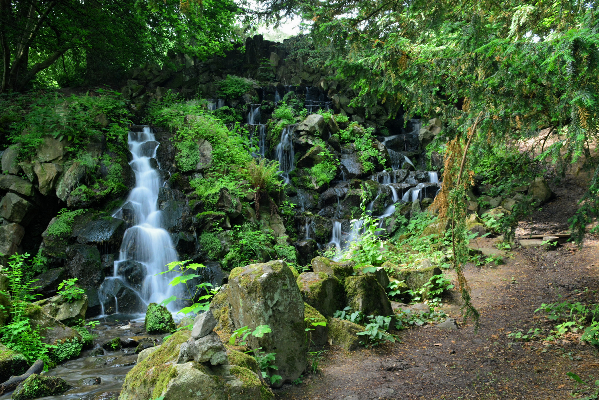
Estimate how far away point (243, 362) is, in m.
2.846
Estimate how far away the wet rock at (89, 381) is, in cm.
445.3
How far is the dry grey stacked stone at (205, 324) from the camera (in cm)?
251.0
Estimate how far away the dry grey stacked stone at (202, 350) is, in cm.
248.8
